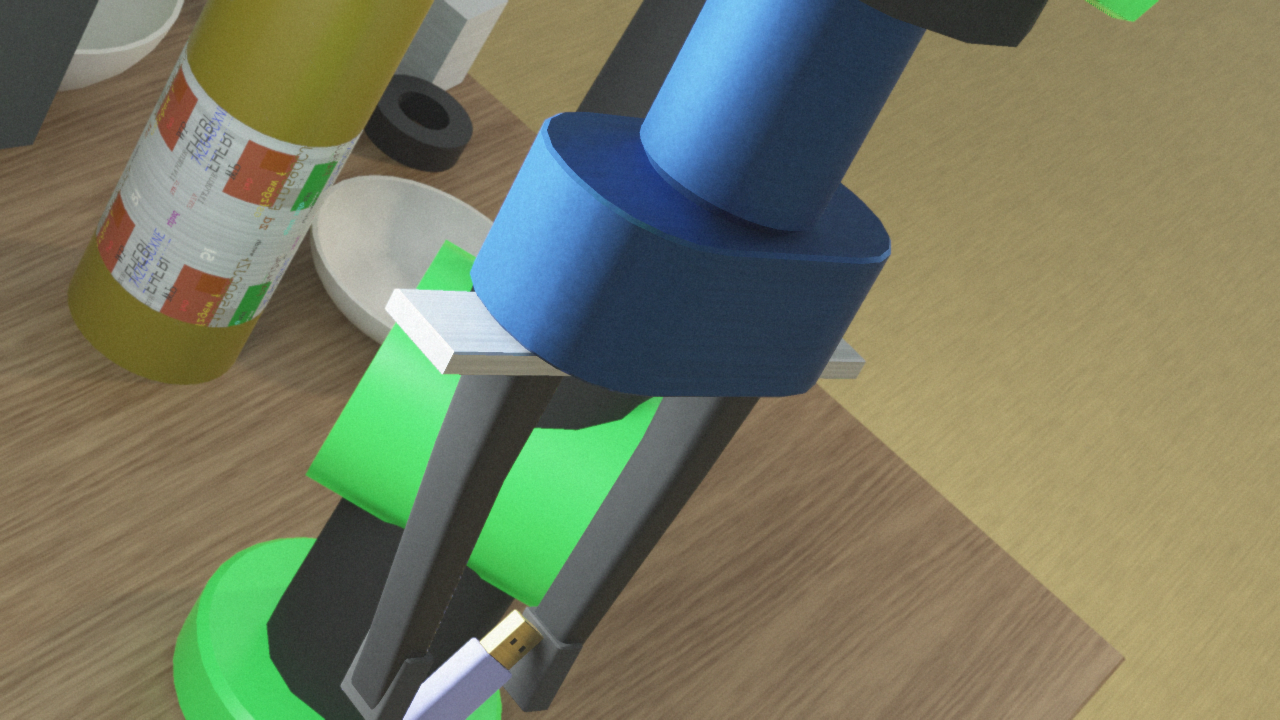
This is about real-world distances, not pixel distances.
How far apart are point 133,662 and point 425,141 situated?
0.44 meters

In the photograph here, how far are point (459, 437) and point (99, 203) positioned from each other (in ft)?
2.57

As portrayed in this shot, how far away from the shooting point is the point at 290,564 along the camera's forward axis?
3.780 ft

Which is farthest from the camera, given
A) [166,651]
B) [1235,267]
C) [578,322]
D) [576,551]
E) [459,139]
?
[1235,267]

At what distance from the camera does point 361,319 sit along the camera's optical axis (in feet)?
4.31

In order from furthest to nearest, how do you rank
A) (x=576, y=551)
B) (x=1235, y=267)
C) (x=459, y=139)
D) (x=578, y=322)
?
1. (x=1235, y=267)
2. (x=459, y=139)
3. (x=576, y=551)
4. (x=578, y=322)

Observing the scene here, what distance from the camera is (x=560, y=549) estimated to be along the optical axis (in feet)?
3.30

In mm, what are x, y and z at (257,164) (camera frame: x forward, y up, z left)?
(1169, 87, 170)

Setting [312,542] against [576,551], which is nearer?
[576,551]

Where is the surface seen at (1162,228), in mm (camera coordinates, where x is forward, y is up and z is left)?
(3312, 165, -657)

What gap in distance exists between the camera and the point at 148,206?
1.20 m

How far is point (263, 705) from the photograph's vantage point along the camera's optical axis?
42.73 inches

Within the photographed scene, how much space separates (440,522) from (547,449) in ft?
1.35

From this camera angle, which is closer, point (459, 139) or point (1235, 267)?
point (459, 139)

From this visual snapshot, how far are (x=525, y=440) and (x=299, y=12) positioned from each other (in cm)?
57.8

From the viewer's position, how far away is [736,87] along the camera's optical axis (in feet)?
1.80

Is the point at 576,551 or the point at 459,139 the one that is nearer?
the point at 576,551

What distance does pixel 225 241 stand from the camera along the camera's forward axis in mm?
1196

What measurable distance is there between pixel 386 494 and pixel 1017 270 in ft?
6.94

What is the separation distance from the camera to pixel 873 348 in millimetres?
2783

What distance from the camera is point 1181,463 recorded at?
2921 mm

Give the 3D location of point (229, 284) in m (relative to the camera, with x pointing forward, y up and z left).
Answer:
(1.216, 0.035, 0.190)

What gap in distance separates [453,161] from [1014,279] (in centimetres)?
163.6
